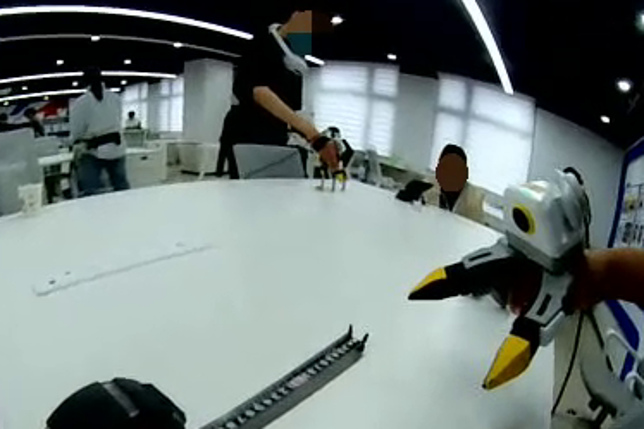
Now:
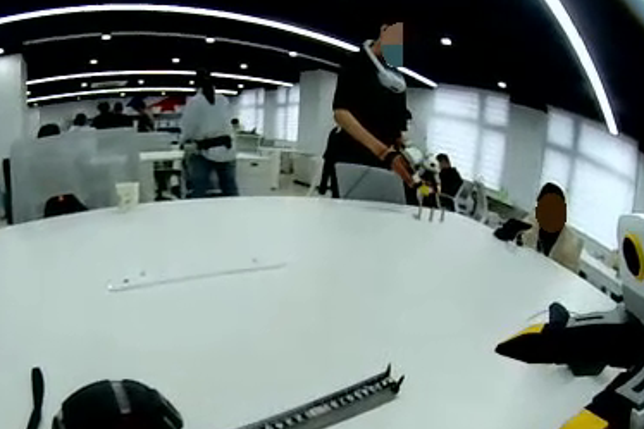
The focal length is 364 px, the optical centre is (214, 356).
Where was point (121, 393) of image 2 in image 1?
[119, 394]
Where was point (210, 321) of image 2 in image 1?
[154, 310]
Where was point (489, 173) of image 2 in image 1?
[380, 141]
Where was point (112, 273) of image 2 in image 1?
[33, 277]
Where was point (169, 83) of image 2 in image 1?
[53, 87]
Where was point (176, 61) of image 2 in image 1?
[60, 63]
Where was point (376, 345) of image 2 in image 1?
[324, 310]
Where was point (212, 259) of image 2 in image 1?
[134, 250]
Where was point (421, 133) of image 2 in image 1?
[309, 109]
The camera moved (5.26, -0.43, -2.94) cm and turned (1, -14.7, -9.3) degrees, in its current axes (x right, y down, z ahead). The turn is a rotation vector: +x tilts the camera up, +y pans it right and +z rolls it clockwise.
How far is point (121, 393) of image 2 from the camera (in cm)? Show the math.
Match in image 1: (119, 394)
Lens distortion: small
With the camera's turn undone = (119, 394) rotated by (-1, 14.7, 9.3) degrees = (209, 391)
Disparity in x = 209 − 121 = 88 px
Pixels from centre = 209 − 214 = -5 px
Depth = (focal length × move right − pixels from centre × move ahead) ÷ disparity = (364 × 5.26 − (-5) × (-2.94)) ÷ 88 = (1914.64 − 14.7) ÷ 88 = 1899.94 ÷ 88 = 21.6 cm
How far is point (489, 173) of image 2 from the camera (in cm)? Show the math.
Match in image 1: (380, 141)
Lens distortion: too large to triangulate
Estimated depth ≈ 384.4 cm
